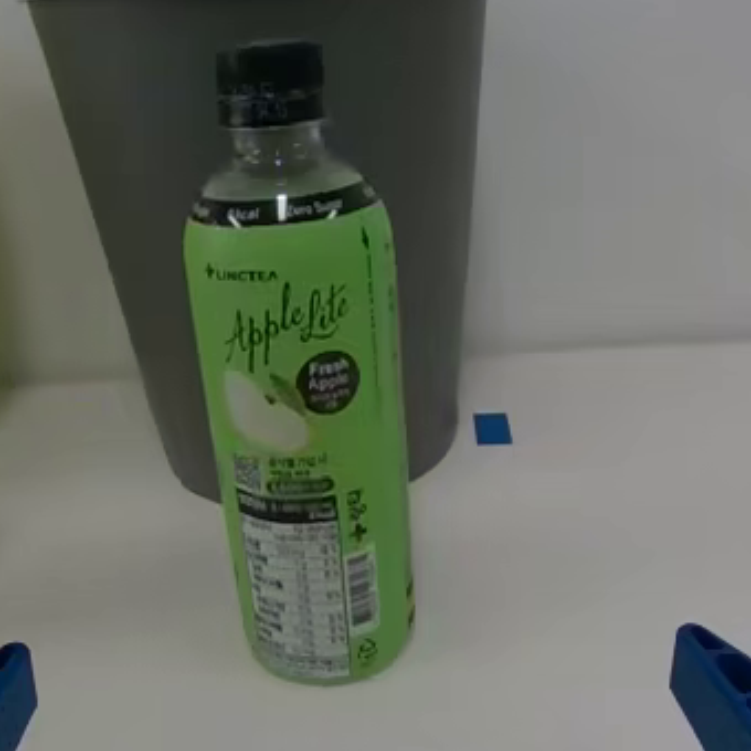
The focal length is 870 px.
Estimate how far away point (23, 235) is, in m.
0.533
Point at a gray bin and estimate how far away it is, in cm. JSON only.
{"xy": [135, 89], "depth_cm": 31.6}
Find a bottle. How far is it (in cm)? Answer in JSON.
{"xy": [290, 270], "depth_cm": 23.2}
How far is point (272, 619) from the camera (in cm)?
29.2
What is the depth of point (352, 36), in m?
0.305
